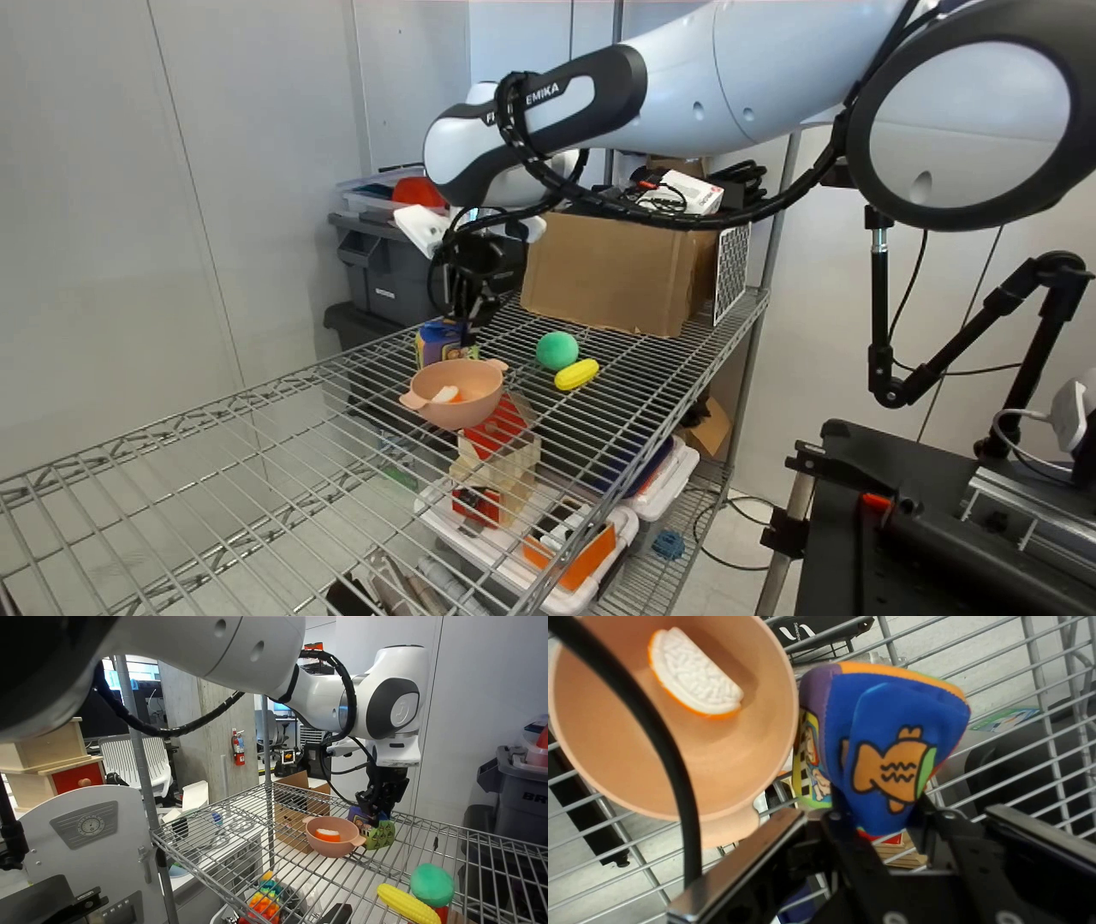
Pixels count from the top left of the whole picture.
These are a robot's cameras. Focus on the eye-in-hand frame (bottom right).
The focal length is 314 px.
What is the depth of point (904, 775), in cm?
13.3
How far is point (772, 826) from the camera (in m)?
0.113
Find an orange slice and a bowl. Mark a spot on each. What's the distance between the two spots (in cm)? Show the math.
Orange slice: pixel (693, 671), depth: about 17.6 cm
Bowl: pixel (732, 757), depth: about 21.1 cm
Offset across the image: about 4.7 cm
Depth offset = 21.1 - 17.6 = 3.5 cm
Total distance = sqrt(offset across the image^2 + depth offset^2) = sqrt(4.7^2 + 3.5^2) = 5.9 cm
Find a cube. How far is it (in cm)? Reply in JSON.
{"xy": [907, 740], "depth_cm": 12.8}
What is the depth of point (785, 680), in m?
0.176
